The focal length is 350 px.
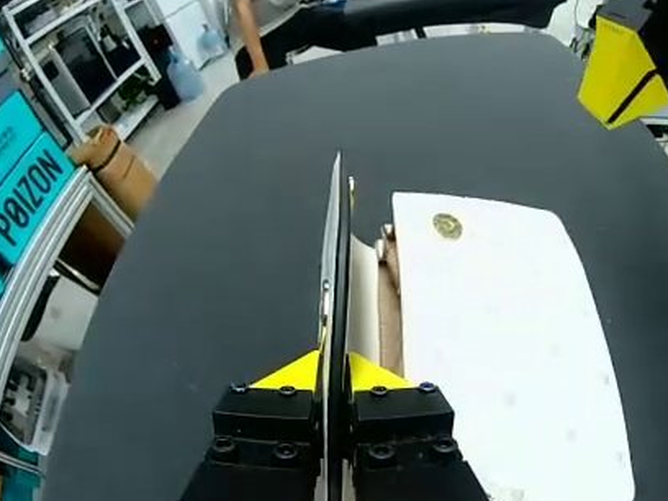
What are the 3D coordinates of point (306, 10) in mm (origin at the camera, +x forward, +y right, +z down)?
(1171, -111, -979)

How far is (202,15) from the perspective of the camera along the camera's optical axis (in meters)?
3.405

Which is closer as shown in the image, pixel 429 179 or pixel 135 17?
pixel 429 179

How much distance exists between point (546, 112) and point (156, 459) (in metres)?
0.543

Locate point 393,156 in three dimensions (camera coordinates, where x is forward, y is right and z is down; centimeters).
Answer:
(36.2, 6.5, -10.2)

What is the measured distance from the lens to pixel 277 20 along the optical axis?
1195mm

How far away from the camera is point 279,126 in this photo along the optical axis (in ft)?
1.561

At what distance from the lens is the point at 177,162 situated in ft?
1.680

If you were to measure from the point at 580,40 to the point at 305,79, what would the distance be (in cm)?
196.8

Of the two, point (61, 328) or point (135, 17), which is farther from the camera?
point (135, 17)

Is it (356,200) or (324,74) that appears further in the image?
(324,74)

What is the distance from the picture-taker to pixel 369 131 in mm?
404

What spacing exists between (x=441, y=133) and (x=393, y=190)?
0.103 m

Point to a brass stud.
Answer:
[447,225]

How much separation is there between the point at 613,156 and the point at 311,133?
0.373 meters

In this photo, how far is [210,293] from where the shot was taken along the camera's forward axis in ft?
1.051

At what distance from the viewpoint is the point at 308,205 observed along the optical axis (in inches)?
13.92

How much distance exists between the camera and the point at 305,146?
0.423 m
